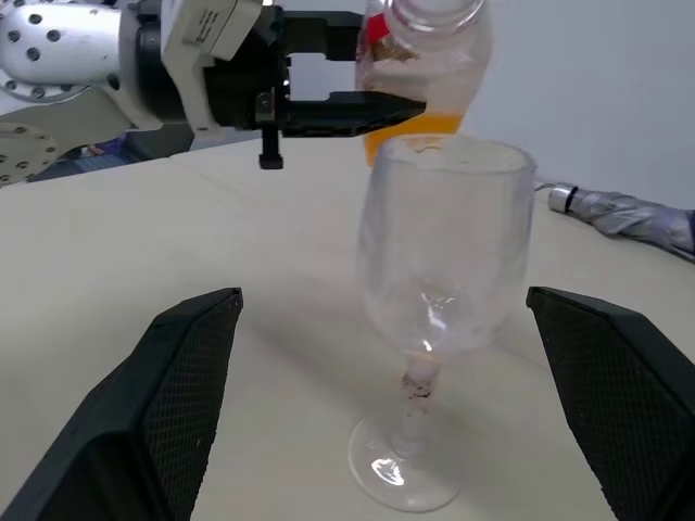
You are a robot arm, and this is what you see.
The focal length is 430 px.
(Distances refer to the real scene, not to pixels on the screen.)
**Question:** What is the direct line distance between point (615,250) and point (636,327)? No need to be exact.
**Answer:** About 466 mm apart.

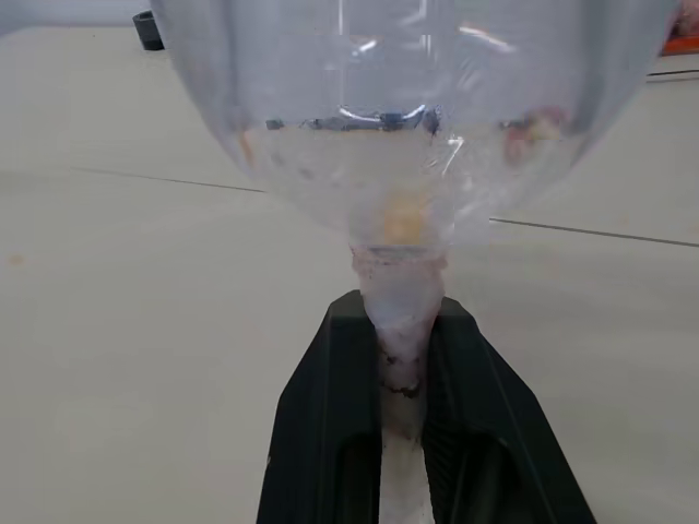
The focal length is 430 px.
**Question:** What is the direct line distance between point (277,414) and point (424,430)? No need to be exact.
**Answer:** About 28 mm apart.

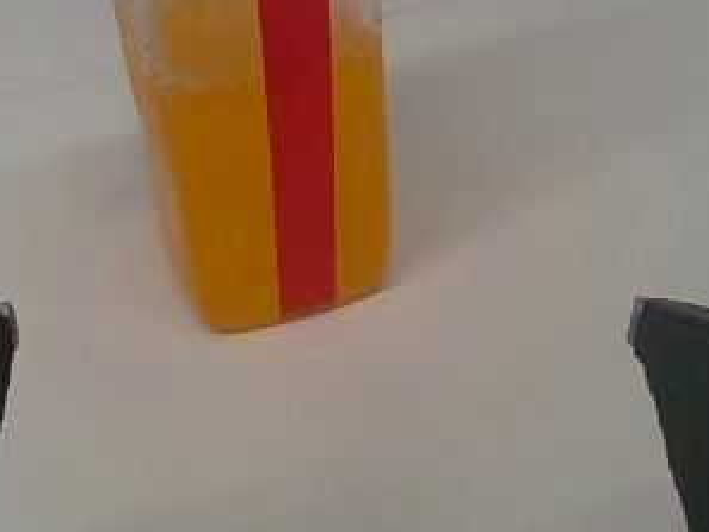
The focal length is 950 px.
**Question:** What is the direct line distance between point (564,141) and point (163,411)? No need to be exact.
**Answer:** About 120 mm apart.

